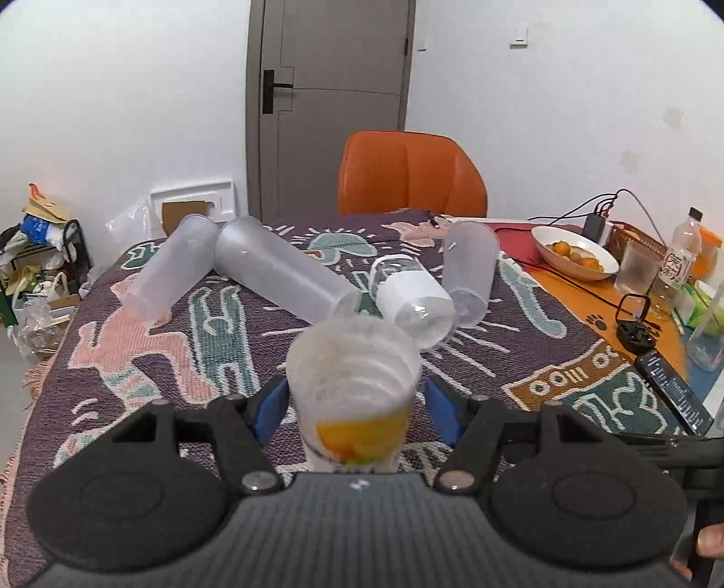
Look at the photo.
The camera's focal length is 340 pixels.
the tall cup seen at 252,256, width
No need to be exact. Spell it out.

Six centimetres.

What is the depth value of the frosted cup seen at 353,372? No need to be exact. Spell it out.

Fourteen centimetres.

